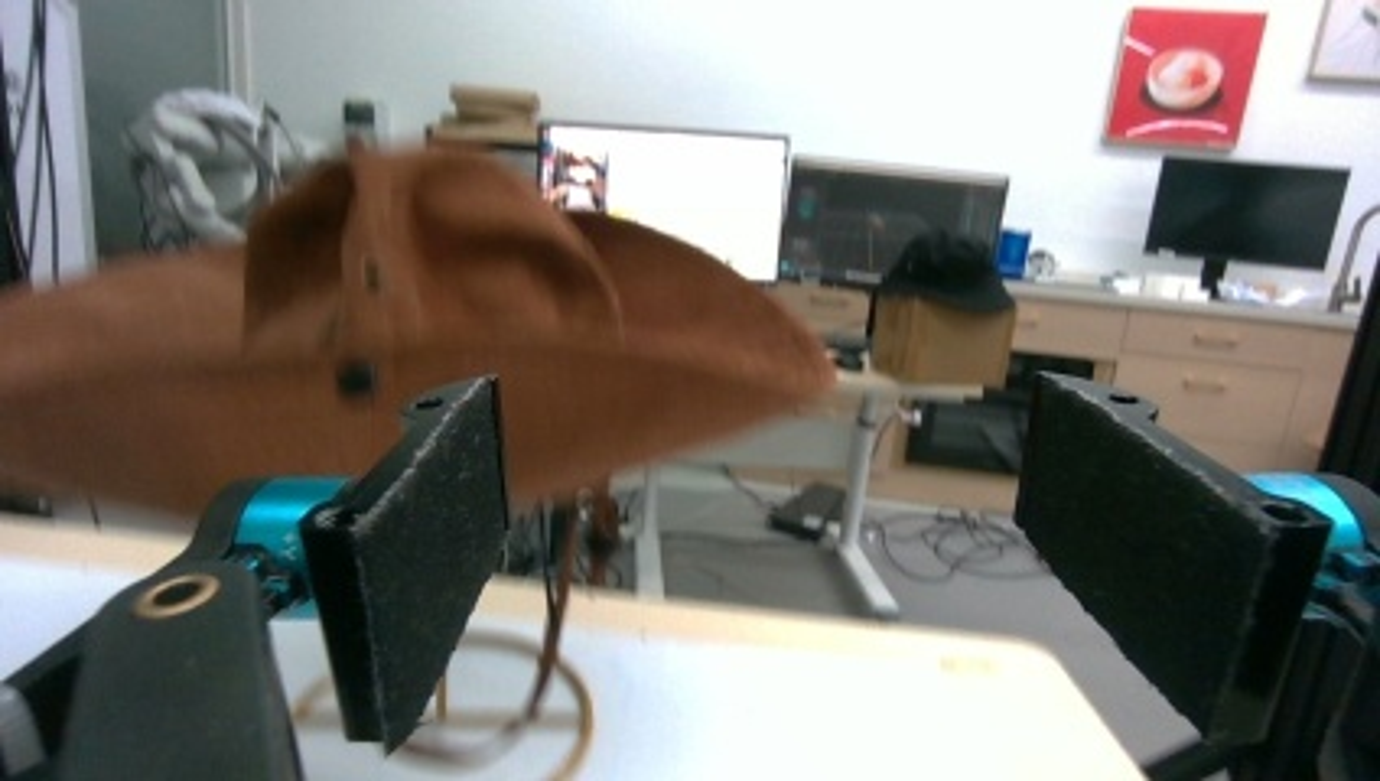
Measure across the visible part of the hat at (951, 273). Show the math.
Physical size ≈ 14.8 cm
Opposite edges: (944, 305), (959, 238)
Size in pixels = √((959 − 944)² + (305 − 238)²) = 69 px
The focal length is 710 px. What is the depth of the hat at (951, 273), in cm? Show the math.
Depth = focal length × physical size / size in pixels = 710 × 14.8 / 69 = 152.3 cm
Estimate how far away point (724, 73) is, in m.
2.87
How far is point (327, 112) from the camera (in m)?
3.07
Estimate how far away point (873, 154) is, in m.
2.88
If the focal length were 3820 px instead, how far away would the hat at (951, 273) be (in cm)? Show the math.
Depth = focal length × physical size / size in pixels = 3820 × 14.8 / 69 = 819.4 cm
